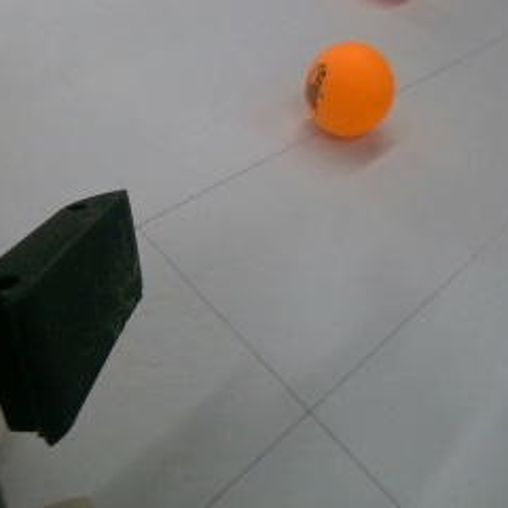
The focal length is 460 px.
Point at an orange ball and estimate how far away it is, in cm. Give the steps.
Pixel: (348, 85)
Edge pixels: (350, 43), (350, 136)
Apparent size = 136 - 43 = 93 px
True size ≈ 3.8 cm
Distance from the camera = focal length * true size / apparent size = 460 * 3.8 / 93 = 18.8 cm
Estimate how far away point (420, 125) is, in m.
0.231
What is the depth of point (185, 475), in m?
0.117
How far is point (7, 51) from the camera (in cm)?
23.1
